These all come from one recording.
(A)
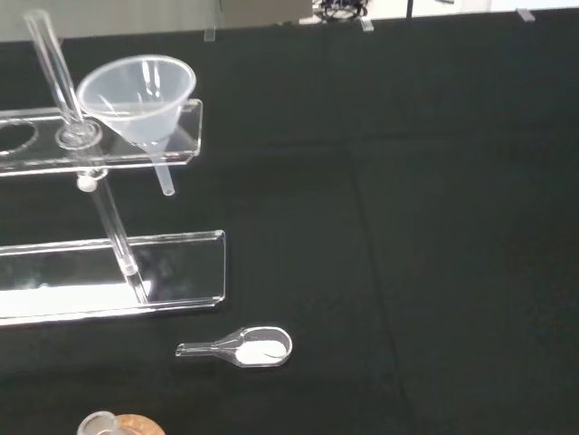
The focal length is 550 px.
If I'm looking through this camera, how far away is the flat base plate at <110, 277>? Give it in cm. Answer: 58.1
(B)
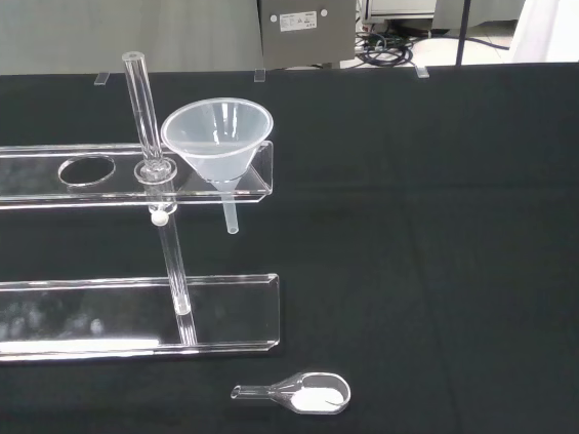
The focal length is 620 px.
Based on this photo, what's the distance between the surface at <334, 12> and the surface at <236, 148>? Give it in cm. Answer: 127.8
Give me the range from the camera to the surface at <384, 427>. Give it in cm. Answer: 54.8
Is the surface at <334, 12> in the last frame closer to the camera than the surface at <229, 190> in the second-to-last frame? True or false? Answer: false
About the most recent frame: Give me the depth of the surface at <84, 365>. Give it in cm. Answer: 60.2
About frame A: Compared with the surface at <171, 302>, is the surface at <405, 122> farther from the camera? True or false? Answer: true
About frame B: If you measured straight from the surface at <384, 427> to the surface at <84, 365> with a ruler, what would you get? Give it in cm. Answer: 28.6
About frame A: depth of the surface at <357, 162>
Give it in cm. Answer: 70.6
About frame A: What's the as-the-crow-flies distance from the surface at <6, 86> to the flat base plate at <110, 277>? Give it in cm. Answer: 43.8
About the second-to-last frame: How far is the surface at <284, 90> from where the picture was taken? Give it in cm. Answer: 82.5
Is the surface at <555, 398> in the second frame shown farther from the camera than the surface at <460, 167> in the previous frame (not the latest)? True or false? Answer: false
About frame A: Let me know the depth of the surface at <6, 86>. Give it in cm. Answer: 84.0
